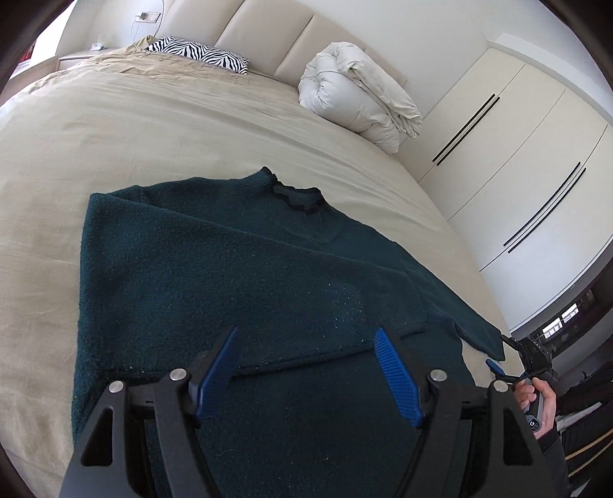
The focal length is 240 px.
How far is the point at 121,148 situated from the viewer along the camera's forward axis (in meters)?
0.193

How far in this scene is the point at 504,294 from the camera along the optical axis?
1.205 metres

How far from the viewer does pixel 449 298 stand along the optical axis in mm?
407

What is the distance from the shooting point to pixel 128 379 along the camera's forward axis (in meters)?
0.096

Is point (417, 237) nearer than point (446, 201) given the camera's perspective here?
Yes

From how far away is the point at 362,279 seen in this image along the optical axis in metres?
0.275

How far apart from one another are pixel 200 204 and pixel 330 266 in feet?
0.496

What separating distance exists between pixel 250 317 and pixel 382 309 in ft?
0.527

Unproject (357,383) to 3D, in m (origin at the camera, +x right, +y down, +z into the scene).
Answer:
(0.045, 0.104, 0.185)

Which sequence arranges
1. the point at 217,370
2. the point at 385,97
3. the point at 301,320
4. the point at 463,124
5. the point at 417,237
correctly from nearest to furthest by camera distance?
the point at 217,370 < the point at 301,320 < the point at 417,237 < the point at 385,97 < the point at 463,124

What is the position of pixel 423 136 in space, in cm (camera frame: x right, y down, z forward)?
(118.0, -128.3, 189.0)

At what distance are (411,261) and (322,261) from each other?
8.77 inches

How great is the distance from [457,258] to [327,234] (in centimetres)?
62.0

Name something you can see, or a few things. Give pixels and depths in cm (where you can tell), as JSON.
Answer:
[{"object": "cream padded headboard", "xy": [276, 34]}, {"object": "wide bed", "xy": [161, 126], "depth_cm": 26.2}, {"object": "folded white duvet", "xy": [356, 103], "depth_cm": 93.2}, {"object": "zebra-print pillow", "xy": [199, 55]}]

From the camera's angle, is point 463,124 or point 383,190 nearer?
point 383,190

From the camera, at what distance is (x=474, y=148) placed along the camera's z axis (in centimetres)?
143.7

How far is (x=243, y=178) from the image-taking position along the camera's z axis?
0.866 ft

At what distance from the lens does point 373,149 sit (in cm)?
105.1
